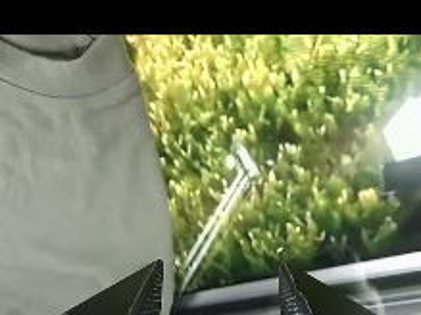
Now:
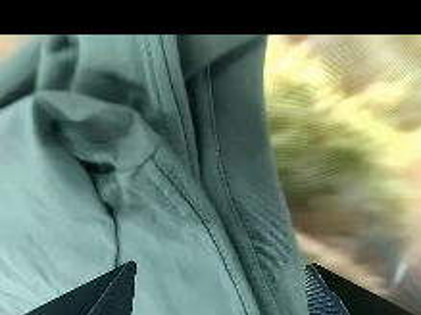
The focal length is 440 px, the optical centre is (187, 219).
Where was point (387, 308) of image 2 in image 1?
on the gripper
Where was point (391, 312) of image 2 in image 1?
on the gripper
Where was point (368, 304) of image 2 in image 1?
on the gripper
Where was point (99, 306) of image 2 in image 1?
on the gripper
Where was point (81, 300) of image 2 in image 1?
on the gripper
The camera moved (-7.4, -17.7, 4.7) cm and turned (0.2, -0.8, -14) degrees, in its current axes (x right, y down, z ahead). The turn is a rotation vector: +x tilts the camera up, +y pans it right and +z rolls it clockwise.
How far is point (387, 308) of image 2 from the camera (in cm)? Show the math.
Same point in image 1: it moves with the camera, so can't triangulate
Depth by eye ≈ 13.1 cm
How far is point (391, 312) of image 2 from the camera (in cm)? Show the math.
Same point in image 1: it moves with the camera, so can't triangulate
Depth by eye ≈ 12.8 cm
